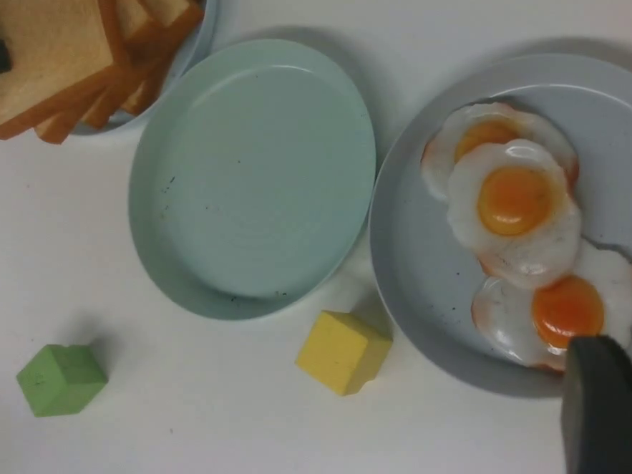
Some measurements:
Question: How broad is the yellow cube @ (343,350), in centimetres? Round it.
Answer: 5

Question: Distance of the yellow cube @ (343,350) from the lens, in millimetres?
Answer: 356

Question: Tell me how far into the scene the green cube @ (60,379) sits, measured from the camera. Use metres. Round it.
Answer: 0.43

